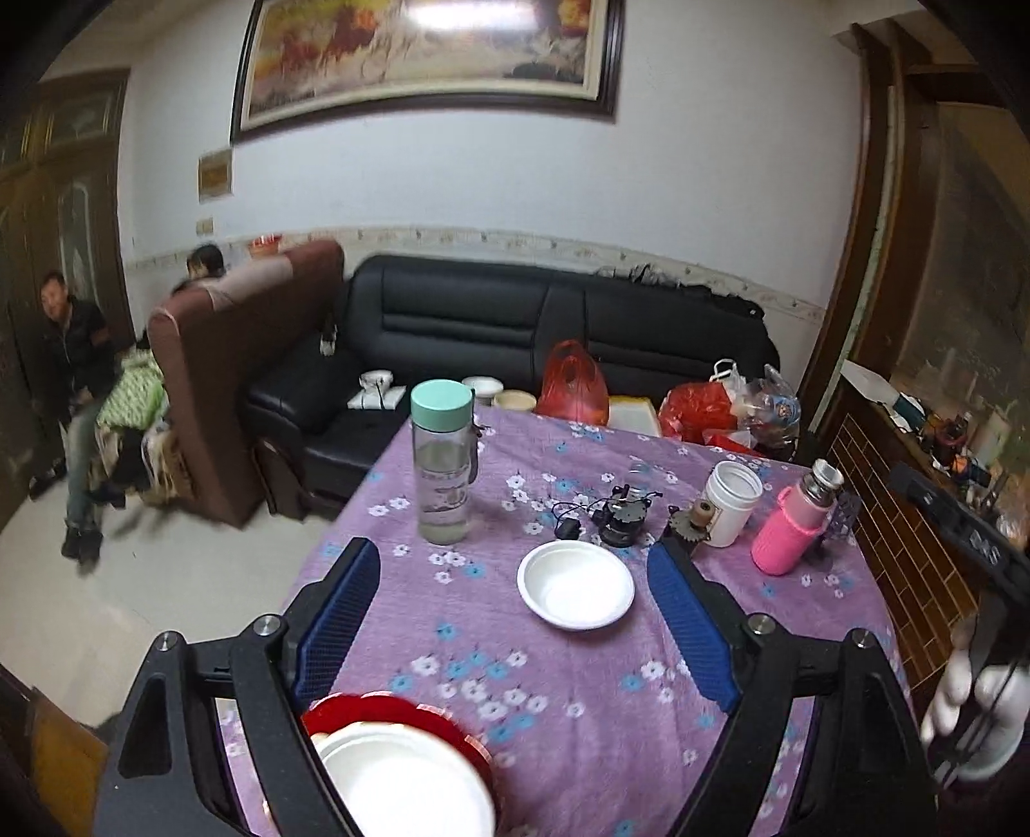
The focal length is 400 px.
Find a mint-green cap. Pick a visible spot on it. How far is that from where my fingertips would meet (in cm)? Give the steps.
Where the fingertips would meet: pixel (514, 536), depth ≈ 13.1 cm
Mint-green cap: pixel (441, 407), depth ≈ 39.0 cm
Forward = object depth - fingertip depth = 39.0 - 13.1 = 25.9 cm
Right of the fingertips ≈ -7.3 cm
Down from the fingertips ≈ -6.1 cm
Distance = √(forward² + right² + down²) = √(25.9² + (-7.3)² + (-6.1)²) = 27.6 cm
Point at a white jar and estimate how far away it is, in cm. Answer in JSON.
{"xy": [731, 503], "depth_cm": 48.4}
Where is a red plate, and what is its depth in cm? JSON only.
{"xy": [400, 718], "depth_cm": 27.0}
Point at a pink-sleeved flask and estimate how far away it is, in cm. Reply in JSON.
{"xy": [799, 525], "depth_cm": 42.8}
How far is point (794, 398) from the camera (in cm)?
113.6
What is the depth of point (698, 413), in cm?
118.4
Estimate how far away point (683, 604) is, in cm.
8.9
